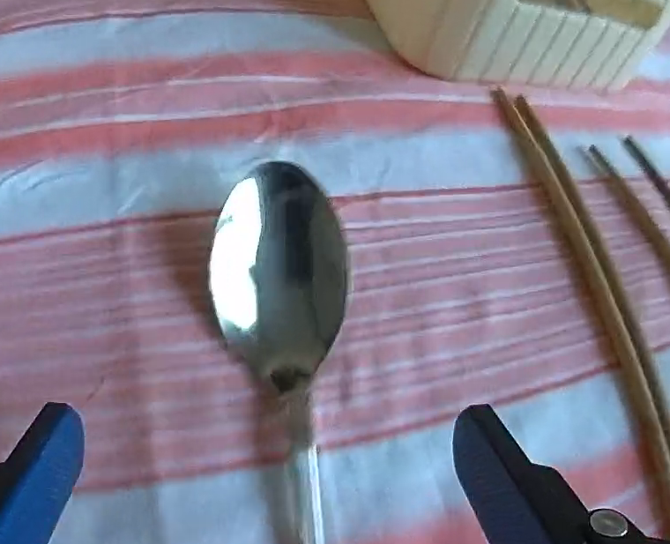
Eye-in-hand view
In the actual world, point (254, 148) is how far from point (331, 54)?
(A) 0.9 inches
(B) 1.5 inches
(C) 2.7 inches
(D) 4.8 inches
C
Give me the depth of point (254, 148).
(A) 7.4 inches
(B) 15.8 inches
A
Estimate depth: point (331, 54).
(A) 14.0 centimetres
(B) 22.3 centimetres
B
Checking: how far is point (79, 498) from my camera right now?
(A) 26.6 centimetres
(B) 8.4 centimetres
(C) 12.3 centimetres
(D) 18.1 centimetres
C
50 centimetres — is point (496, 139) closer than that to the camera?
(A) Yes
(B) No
A
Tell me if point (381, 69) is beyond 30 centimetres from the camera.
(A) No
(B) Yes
A
